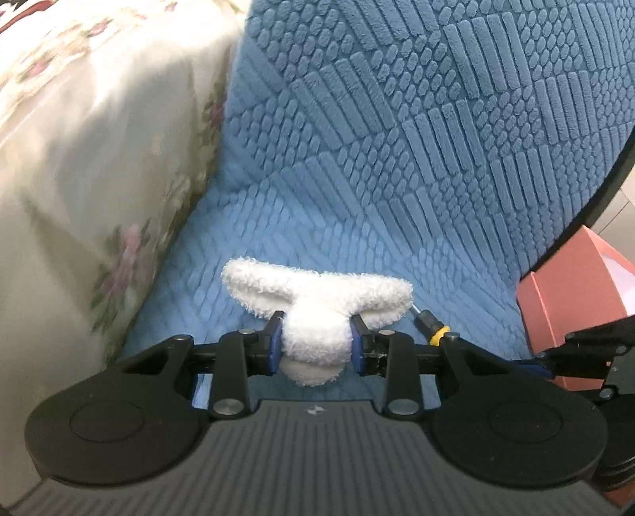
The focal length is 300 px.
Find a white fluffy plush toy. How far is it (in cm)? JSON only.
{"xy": [318, 303], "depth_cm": 13.9}
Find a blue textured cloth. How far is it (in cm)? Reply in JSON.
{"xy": [424, 142], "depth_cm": 21.0}
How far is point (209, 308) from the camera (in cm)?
18.4
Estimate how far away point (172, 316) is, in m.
0.172
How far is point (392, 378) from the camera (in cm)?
7.4
